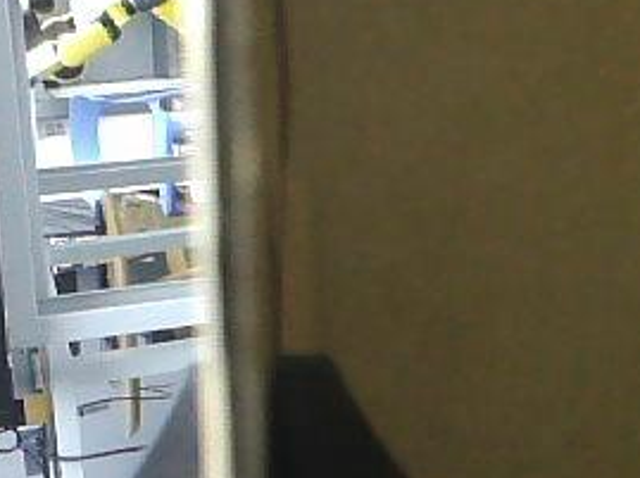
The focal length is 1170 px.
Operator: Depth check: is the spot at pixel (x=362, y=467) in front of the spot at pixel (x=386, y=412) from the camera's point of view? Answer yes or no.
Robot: Yes
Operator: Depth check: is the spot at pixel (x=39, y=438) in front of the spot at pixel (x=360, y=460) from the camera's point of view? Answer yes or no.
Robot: No
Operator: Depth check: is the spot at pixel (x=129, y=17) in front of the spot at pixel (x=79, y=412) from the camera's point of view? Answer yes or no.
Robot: No
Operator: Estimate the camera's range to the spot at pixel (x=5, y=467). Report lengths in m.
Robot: 2.36
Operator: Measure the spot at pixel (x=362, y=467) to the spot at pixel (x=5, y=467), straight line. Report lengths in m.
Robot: 2.39
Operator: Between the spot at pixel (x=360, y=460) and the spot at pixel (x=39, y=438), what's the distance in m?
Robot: 2.25
